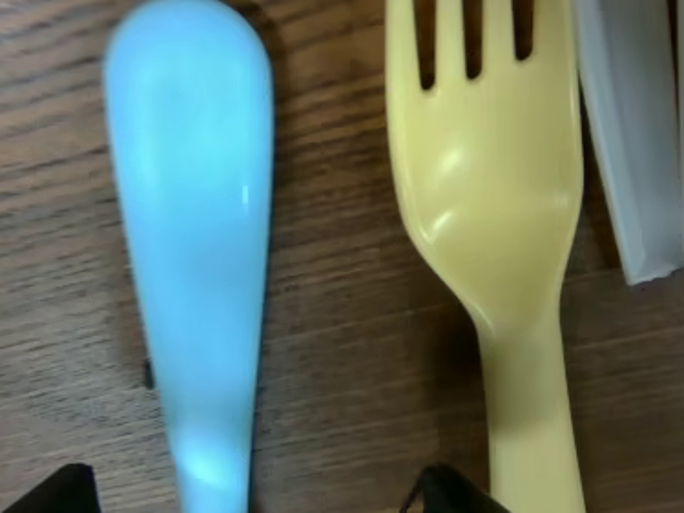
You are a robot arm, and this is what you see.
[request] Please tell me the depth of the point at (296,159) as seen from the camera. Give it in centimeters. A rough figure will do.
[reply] About 9 centimeters from the camera.
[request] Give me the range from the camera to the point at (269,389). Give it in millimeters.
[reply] About 107 millimeters.
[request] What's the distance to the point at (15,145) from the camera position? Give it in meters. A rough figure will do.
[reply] About 0.08 meters from the camera.
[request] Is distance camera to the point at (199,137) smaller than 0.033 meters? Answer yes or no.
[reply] No
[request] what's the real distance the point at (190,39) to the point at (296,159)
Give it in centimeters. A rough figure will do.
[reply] Straight line: 2 centimeters.
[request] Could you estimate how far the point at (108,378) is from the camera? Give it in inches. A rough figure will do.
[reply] Its depth is about 4 inches.
